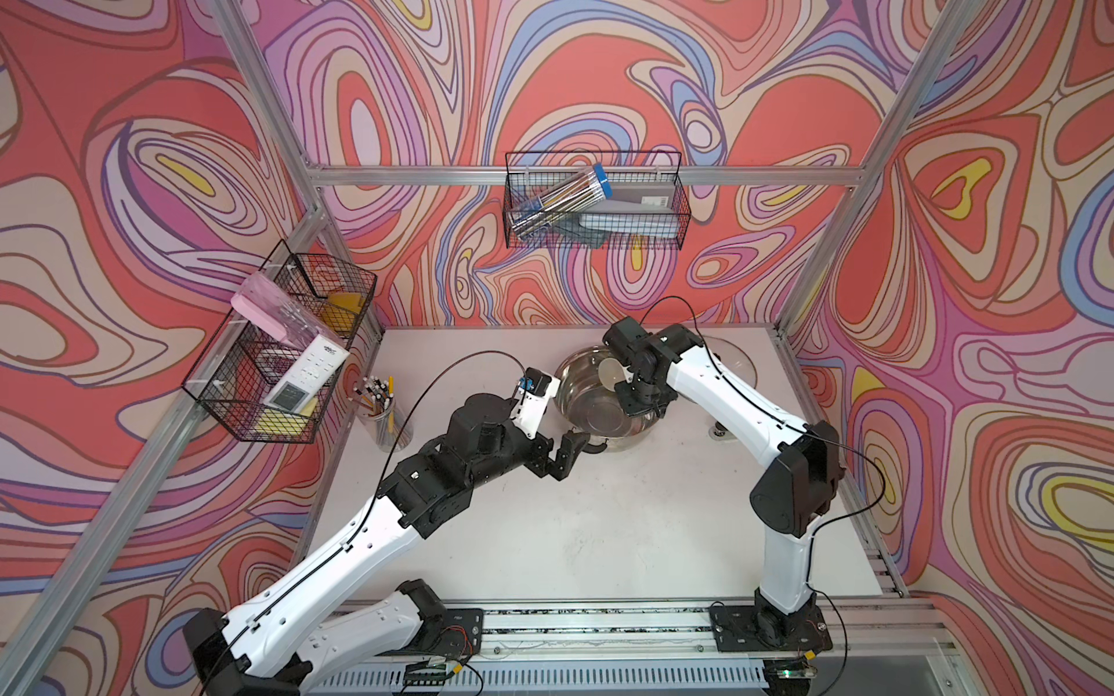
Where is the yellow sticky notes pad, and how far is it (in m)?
(271, 422), 0.736 m
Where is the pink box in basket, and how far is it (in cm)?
(271, 305), 72.0 cm
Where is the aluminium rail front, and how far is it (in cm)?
(921, 629), 77.2 cm
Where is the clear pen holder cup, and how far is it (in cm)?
(375, 404), 87.4 cm
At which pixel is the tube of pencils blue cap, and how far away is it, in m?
(528, 220), 0.822 m
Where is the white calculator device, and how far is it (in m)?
(318, 364), 0.694 m
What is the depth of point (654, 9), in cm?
73.4
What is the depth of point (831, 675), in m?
0.702
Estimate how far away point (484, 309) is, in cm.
121.9
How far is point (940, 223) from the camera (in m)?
0.748
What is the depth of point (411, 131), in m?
0.865
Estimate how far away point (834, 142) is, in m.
0.890
